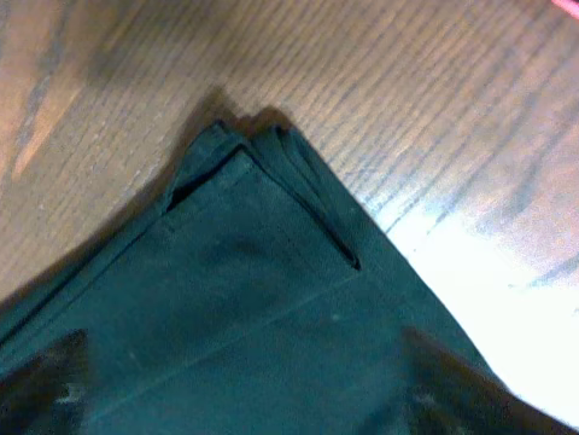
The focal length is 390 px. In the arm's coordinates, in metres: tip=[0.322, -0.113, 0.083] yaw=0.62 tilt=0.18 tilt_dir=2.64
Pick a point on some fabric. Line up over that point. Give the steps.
Fabric: at (244, 302)
Going straight down, the gripper lands at: (255, 238)
Offset right in the image: about -0.005 m
Offset up in the image: about -0.035 m
Image right, in the arm's axes = (cos(yaw), sin(yaw)) = (cos(0.62), sin(0.62)) = (0.814, 0.581)
Image up, in the arm's axes = (-sin(yaw), cos(yaw)) = (-0.581, 0.814)
Move = offset right * image right + offset up * image up = -0.005 * (0.814, 0.581) + (-0.035) * (-0.581, 0.814) = (0.016, -0.031) m
New position = tip + move = (0.322, -0.113) + (0.016, -0.031) = (0.338, -0.144) m
Distance to move = sqrt(0.016^2 + (-0.031)^2) = 0.035 m
Lined up before moving (within 0.02 m)? 0.035 >= 0.02, so no
